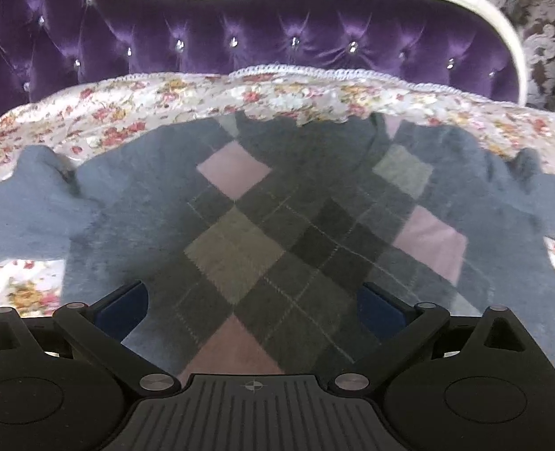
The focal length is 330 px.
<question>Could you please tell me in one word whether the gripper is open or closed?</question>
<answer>Open</answer>
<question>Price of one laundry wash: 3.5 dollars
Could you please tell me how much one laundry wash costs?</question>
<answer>3.5 dollars</answer>
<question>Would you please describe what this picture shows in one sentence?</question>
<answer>A grey garment with pink, light grey and dark diamonds lies spread out on a floral surface in front of a purple tufted backrest, with an open black gripper at the bottom of the view.</answer>
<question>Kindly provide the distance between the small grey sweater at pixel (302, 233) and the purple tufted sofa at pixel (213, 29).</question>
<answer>401 mm</answer>
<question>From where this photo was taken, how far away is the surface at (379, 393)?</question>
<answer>62 mm</answer>
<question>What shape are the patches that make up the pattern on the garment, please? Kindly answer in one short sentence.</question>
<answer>The patches are diamond-shaped.</answer>
